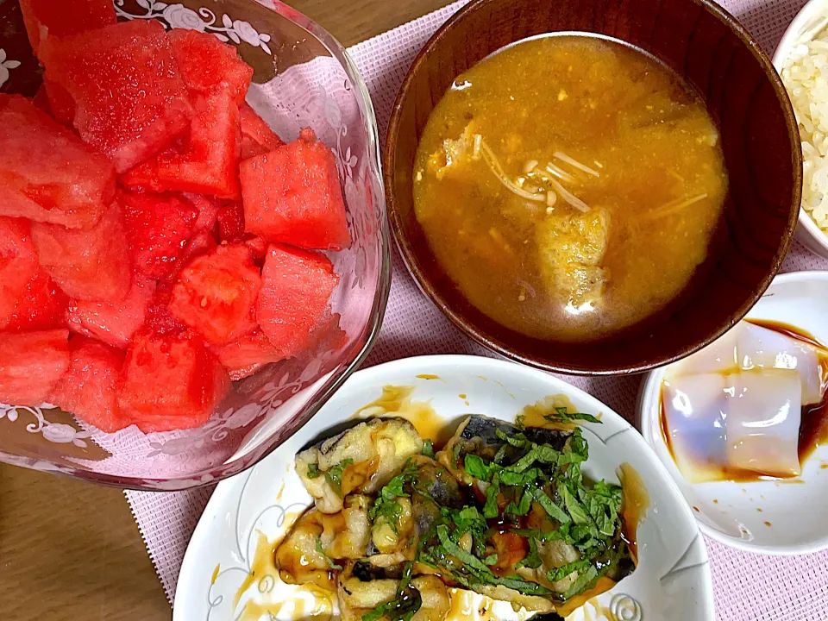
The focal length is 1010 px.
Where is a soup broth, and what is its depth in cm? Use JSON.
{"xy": [569, 185], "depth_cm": 29.7}
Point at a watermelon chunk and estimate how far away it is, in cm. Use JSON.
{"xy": [121, 89], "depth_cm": 25.3}
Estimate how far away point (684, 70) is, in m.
0.298
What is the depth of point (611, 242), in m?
0.298
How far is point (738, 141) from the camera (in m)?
0.293
